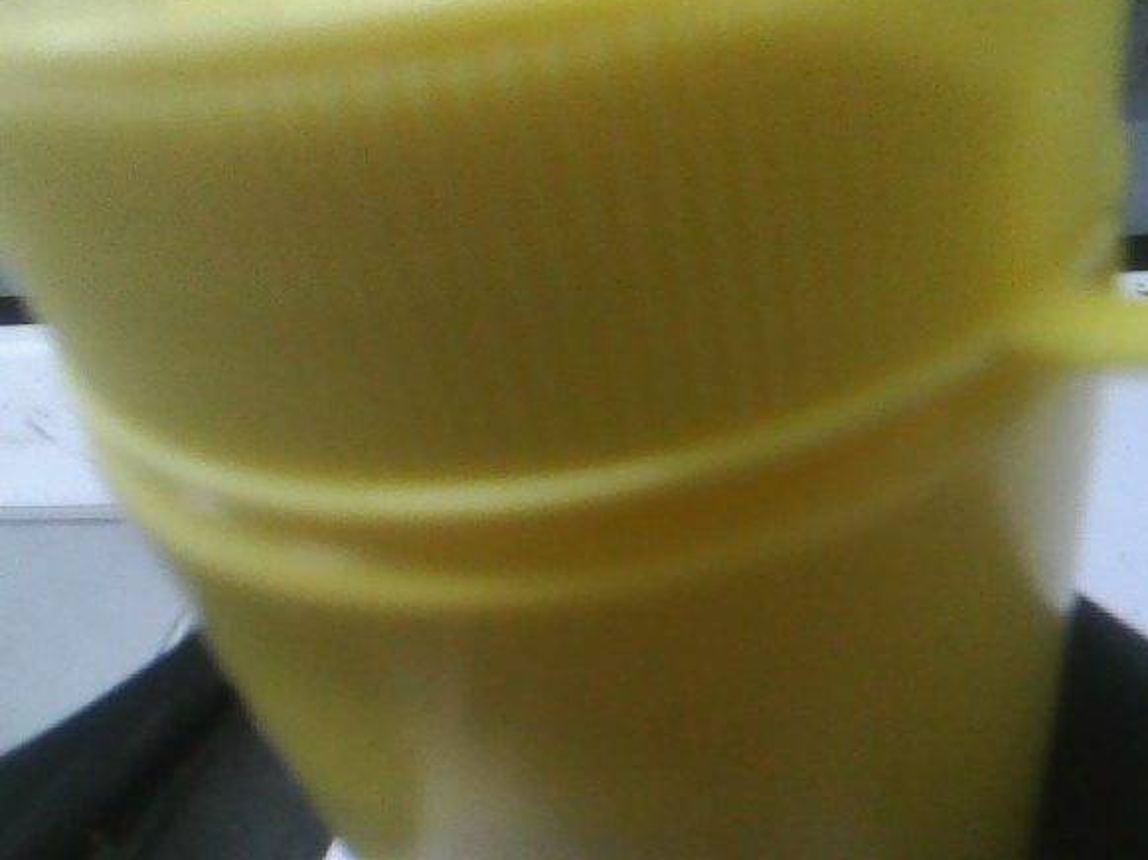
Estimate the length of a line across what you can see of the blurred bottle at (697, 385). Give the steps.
True size: about 27.9 cm
Edge pixels: (74, 385), (1101, 385)
Apparent size = 1101 - 74 = 1027 px
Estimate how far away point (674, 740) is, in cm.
8.9
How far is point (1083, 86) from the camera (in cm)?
23.7
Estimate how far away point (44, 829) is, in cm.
6.6
